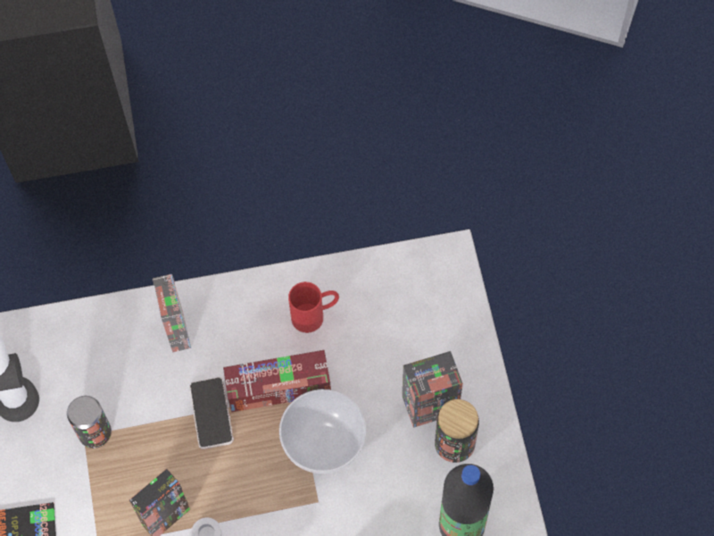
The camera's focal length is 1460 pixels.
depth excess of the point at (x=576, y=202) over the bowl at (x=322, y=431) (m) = 1.22
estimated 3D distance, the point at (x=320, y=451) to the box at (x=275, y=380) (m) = 0.16
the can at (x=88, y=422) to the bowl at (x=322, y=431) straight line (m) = 0.45
